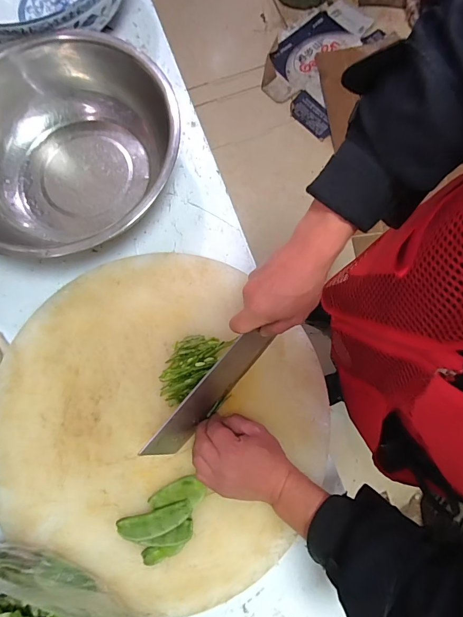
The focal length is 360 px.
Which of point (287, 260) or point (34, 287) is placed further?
point (34, 287)

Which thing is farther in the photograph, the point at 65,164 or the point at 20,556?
the point at 65,164

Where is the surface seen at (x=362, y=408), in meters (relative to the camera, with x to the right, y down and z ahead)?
(0.183, 0.136, 0.482)

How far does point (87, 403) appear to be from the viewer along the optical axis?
1.682 ft

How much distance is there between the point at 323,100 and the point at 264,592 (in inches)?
72.65

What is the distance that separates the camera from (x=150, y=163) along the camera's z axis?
2.081ft

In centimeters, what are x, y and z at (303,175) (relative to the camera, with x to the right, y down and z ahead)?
(33.0, -59.5, 155.0)

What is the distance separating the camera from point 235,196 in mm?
1555

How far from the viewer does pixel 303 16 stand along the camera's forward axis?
1.83 metres

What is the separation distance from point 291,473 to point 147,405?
212 mm

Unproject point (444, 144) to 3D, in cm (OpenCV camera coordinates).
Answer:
(17.4, -13.4, 27.6)

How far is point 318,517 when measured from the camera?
1.264 feet

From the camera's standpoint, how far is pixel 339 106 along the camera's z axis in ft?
5.10

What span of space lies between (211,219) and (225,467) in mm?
383

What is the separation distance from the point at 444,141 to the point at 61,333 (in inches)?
20.32

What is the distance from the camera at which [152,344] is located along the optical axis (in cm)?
52.0

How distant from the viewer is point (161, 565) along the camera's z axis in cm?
46.0

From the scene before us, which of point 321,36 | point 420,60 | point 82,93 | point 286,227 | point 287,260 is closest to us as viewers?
point 420,60

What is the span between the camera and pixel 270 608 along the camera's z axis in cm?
48.1

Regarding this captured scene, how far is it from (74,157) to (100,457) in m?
0.51

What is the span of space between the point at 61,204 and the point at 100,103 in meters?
0.18

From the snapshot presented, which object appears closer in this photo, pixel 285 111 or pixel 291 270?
pixel 291 270

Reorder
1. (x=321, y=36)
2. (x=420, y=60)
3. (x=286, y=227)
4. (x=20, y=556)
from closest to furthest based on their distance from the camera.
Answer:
(x=420, y=60) < (x=20, y=556) < (x=286, y=227) < (x=321, y=36)
